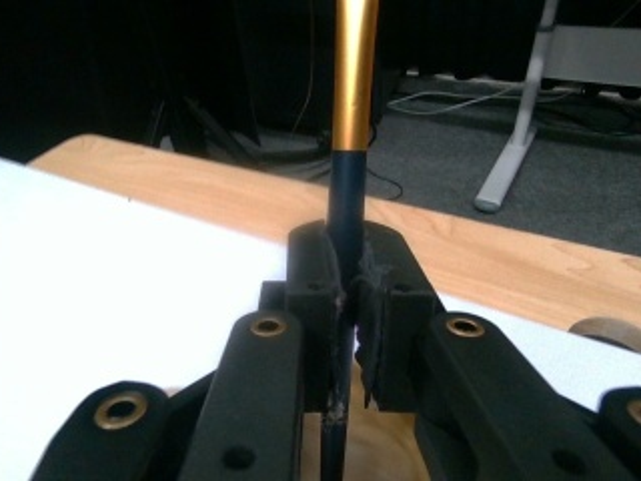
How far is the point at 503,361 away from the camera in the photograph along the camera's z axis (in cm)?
6.4

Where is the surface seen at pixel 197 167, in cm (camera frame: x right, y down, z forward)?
(-12.2, -7.3, 42.6)

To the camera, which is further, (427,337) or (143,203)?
(143,203)

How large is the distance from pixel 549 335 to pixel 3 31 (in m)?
1.20

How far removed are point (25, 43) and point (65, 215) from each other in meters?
0.91

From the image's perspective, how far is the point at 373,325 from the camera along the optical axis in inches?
3.23

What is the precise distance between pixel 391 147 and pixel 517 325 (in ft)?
4.76

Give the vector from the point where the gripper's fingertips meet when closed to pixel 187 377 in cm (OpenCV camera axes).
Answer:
(-7.3, 6.6, 11.2)

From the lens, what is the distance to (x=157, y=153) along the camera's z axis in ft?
1.49

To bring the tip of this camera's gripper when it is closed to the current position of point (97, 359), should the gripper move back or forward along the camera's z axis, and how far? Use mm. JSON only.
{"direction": "forward", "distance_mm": 125}

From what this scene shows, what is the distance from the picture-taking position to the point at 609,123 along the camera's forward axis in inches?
62.97

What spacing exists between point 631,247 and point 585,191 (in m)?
0.25

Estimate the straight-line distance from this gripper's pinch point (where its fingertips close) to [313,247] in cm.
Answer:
2.0

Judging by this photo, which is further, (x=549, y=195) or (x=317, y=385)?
(x=549, y=195)

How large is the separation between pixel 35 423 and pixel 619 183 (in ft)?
5.19

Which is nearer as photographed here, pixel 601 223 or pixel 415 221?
pixel 415 221

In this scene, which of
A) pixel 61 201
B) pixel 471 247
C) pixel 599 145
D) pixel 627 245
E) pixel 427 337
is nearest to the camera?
pixel 427 337

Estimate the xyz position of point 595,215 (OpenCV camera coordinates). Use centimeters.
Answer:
(77.7, -7.1, 126.7)

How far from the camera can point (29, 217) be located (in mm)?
347

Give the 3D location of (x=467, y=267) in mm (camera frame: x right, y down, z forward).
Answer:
(98, 18, 298)

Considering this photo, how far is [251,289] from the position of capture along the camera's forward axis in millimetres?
268

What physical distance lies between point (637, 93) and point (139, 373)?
198.8 centimetres

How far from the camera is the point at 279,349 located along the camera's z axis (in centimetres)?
6.6

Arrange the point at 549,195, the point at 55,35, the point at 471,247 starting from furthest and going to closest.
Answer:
1. the point at 549,195
2. the point at 55,35
3. the point at 471,247

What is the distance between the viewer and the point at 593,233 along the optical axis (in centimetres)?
121.3

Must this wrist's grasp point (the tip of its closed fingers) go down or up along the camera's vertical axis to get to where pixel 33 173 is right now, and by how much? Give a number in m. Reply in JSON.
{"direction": "up", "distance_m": 0.071}

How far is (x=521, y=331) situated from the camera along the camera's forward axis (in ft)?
0.76
